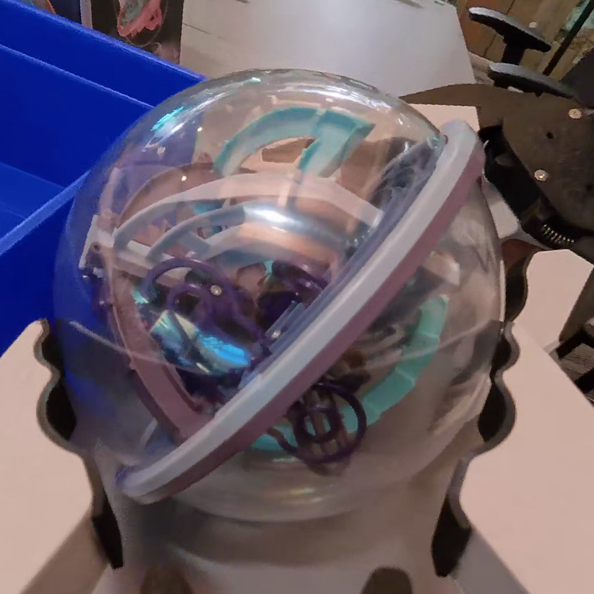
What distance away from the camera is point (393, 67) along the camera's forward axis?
32.01 inches

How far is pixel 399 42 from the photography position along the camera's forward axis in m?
0.968

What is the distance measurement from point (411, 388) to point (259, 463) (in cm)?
4.5

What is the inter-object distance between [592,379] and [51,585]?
0.888 metres

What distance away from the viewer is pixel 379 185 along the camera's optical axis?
4.69 inches

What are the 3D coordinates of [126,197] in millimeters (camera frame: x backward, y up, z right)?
(-120, 26, -47)

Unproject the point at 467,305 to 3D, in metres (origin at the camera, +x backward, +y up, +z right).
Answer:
(-0.121, -0.003, 0.047)

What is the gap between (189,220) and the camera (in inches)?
4.54

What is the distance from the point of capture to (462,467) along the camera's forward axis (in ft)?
0.250

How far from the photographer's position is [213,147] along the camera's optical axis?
0.125 metres

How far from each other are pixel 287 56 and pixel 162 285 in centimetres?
66.5

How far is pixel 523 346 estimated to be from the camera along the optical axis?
113 millimetres

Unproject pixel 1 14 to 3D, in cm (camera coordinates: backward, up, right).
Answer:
(-25.7, 15.6, -16.7)

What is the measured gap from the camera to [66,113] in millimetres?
280

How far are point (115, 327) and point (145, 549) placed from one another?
111 millimetres

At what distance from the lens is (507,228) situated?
0.221m
